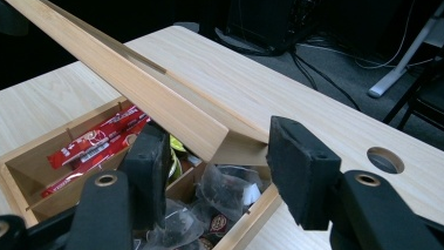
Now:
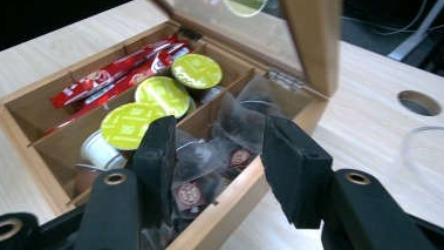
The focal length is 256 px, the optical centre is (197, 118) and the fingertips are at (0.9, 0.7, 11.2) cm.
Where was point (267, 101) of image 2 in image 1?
[245, 167]
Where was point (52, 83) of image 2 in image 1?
[51, 141]
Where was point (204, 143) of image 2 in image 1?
[187, 211]
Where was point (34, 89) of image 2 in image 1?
[34, 147]
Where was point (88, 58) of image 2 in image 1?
[84, 115]
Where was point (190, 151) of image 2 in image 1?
[175, 218]
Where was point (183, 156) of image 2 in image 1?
[169, 223]
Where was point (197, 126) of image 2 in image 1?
[182, 188]
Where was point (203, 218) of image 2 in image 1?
out of view
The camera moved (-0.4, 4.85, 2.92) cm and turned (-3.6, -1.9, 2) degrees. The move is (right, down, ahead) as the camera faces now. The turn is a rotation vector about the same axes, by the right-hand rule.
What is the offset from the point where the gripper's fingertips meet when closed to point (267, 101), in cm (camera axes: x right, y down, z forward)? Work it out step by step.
Match in image 1: (245, 167)
Lens distortion: small
With the camera's turn undone = (245, 167) rotated by (3.6, 1.9, -2) degrees = (255, 149)
Shift in y = 149 - 101 = 48 px
Pixels from centre = 149 - 118 = 31 px
Depth = (focal length × move down - pixels from centre × move ahead) / shift = (256 × 4.85 - 31 × 2.92) / 48 = (1241.6 - 90.52) / 48 = 1151.08 / 48 = 24.0 cm
Right of the camera = (x - centre x) × depth / focal length = (267 - 197) × 24.0 / 256 = 6.6 cm
Down from the camera = (y - centre y) × depth / focal length = (101 - 118) × 24.0 / 256 = -1.6 cm
From the fingertips = (right, down, depth) - fingertips = (6.6, -1.6, 24.0) - (0.9, 0.7, 11.2) = (5.7, -2.3, 12.8) cm
Would the fingertips close on that exact spot? no
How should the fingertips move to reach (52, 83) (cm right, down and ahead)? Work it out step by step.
Match in image 1: (51, 141)
Lens distortion: small
With the camera's turn undone = (51, 141) rotated by (3.6, 1.9, -2) degrees = (63, 129)
Shift in y = 129 - 83 = 46 px
Pixels from centre = 129 - 118 = 11 px
Depth = (focal length × move down - pixels from centre × move ahead) / shift = (256 × 4.85 - 11 × 2.92) / 46 = (1241.6 - 32.12) / 46 = 1209.48 / 46 = 26.3 cm
Right of the camera ≈ -15.1 cm
Down from the camera ≈ -3.6 cm
From the fingertips = (right, down, depth) - fingertips = (-15.1, -3.6, 26.3) - (0.9, 0.7, 11.2) = (-16.0, -4.3, 15.1) cm
Would the fingertips close on that exact spot? no
